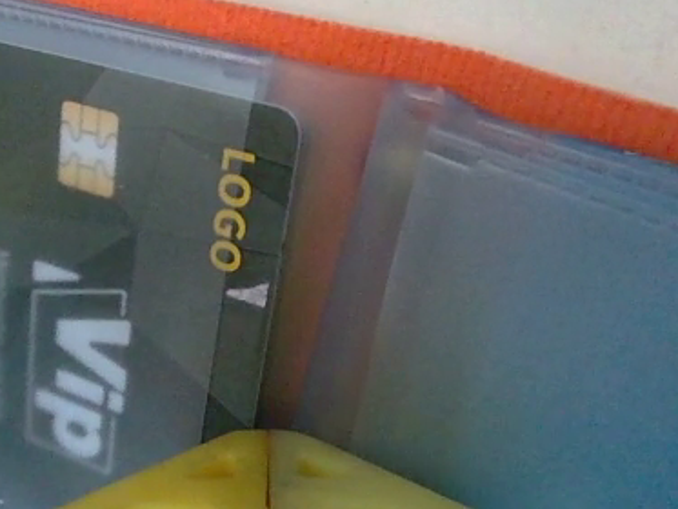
**How much distance separates the camera from the open card holder seen at <553, 93>? [cm] Format: JSON**
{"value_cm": 7.4}

**How much distance separates the camera from pixel <558, 386>? [cm] Format: JSON**
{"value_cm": 8.3}

**How much distance separates the camera from pixel <544, 188>? [cm] Format: JSON**
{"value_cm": 7.7}

**How much distance separates the camera from pixel <68, 173>? [cm] Format: JSON**
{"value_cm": 9.3}

